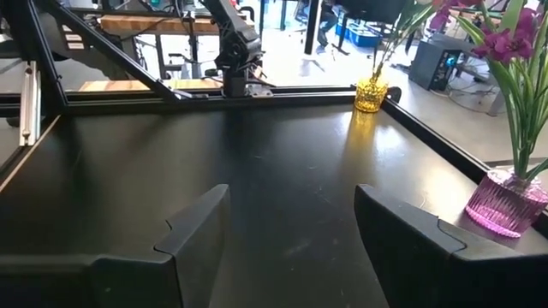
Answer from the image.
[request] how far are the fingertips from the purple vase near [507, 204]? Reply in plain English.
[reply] Straight-line range from the fingertips to the purple vase near [507, 204]: 0.376 meters.
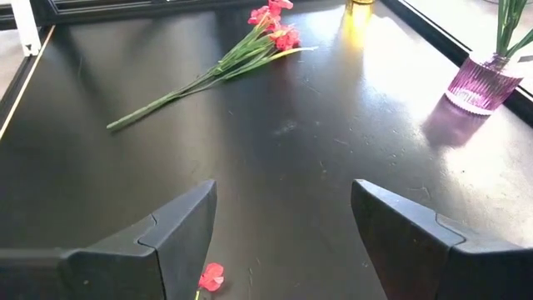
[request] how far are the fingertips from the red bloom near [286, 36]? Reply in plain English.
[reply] Straight-line range from the fingertips to the red bloom near [286, 36]: 0.427 meters.
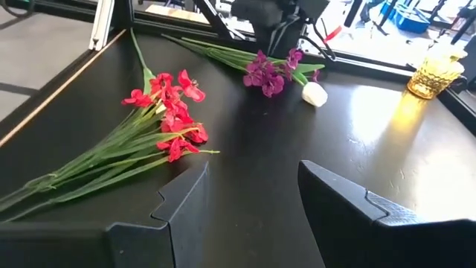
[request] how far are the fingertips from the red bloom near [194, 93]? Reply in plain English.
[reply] Straight-line range from the fingertips to the red bloom near [194, 93]: 0.174 meters.
